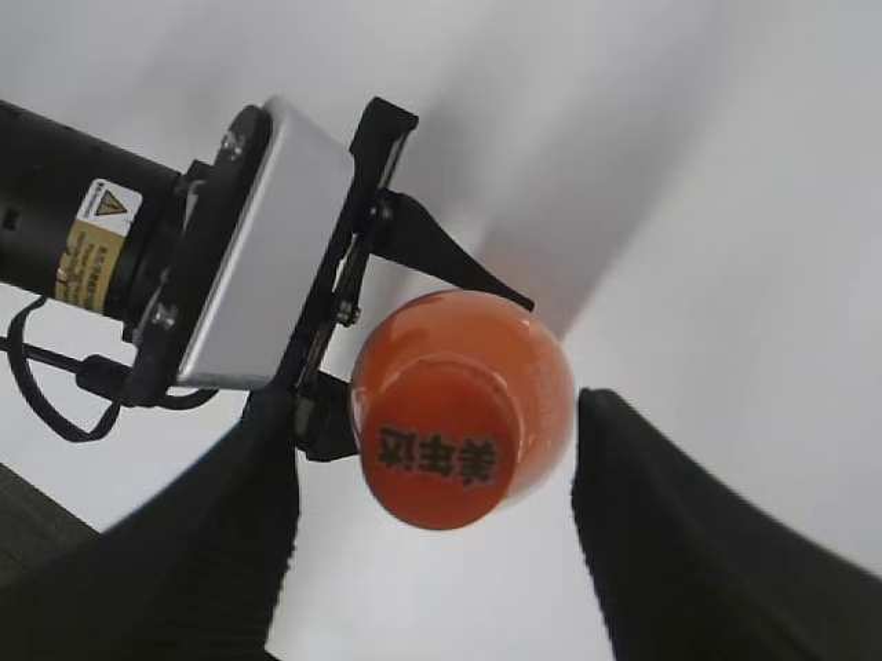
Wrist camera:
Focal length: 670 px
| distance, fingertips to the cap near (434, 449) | 2mm. |
